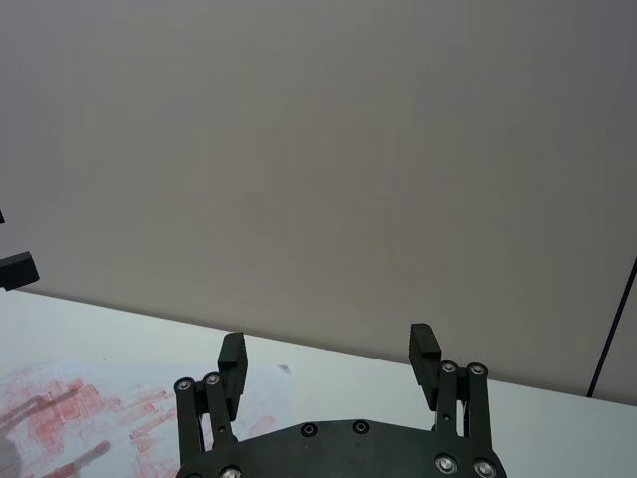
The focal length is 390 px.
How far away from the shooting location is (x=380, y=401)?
0.384 m

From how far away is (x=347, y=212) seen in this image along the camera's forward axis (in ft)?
1.289

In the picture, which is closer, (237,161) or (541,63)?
(541,63)

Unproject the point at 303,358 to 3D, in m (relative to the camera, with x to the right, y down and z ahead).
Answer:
(-0.016, 0.134, 0.440)

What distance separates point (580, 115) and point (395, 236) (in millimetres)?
179

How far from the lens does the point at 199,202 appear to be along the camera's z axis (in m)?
0.445

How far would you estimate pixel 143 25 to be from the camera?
0.380 metres

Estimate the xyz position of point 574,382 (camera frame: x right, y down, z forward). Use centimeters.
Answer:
(25.9, 14.4, 39.0)

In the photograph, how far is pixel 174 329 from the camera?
0.482m

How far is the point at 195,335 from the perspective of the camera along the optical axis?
473mm

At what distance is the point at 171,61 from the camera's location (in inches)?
15.20

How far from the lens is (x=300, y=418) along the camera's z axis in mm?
365

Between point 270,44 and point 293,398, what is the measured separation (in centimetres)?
33.5

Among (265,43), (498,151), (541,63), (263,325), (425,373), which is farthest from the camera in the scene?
(263,325)

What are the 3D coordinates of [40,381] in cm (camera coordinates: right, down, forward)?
(-28.4, 14.6, 39.8)

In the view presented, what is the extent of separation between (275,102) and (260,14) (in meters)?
0.074

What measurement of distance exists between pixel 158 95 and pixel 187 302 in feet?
0.828

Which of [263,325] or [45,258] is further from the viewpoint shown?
[45,258]

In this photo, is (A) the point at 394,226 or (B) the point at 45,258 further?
(B) the point at 45,258

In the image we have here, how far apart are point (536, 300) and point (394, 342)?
0.498 ft

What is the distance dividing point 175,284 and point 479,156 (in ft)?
1.253

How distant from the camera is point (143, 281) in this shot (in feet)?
1.687

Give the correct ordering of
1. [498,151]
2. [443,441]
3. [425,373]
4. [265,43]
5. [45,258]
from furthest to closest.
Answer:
[45,258], [265,43], [498,151], [425,373], [443,441]
